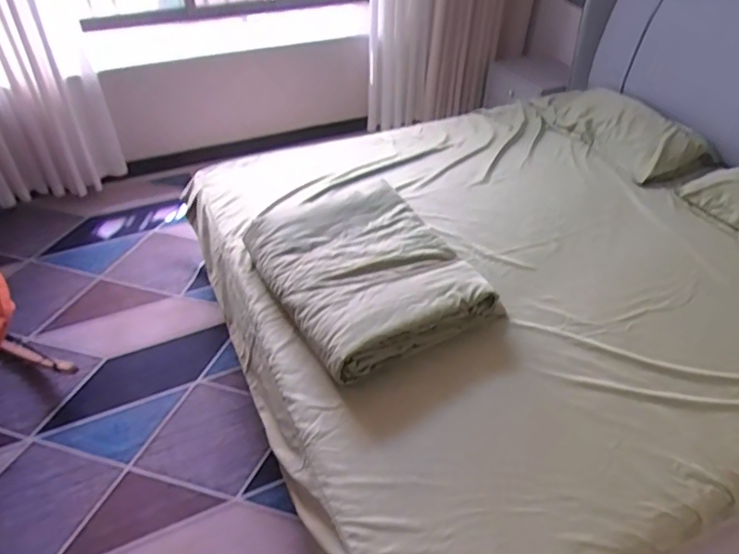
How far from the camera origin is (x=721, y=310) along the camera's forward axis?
63.26 inches

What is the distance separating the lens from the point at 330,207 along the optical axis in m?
1.79

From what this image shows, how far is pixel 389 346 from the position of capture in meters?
1.38

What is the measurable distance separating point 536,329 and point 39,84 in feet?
5.54

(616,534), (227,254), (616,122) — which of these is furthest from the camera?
(616,122)

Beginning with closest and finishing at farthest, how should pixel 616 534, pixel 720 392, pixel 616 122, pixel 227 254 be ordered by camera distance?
pixel 616 534, pixel 720 392, pixel 227 254, pixel 616 122

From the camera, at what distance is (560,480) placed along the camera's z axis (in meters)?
1.17

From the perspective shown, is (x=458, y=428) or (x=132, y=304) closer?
(x=458, y=428)

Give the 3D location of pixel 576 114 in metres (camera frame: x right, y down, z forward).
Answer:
(0.954, -0.749, 2.441)

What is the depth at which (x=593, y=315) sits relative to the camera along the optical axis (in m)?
1.58

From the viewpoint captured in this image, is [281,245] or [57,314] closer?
[281,245]

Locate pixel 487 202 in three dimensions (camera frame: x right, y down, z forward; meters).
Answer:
(0.442, -0.279, 1.981)

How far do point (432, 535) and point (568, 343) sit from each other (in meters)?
0.69

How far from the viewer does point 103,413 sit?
1968mm

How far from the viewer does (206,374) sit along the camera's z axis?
6.748ft

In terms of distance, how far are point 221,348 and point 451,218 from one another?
3.431 ft

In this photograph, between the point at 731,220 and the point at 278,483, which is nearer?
the point at 278,483

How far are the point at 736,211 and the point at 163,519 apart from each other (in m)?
2.23

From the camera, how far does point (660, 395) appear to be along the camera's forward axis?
1396 mm

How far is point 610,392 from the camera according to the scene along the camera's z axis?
1.39m

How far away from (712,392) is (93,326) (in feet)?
8.00

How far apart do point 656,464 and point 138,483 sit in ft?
5.05

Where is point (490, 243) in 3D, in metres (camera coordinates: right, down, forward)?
(0.408, -0.114, 1.789)
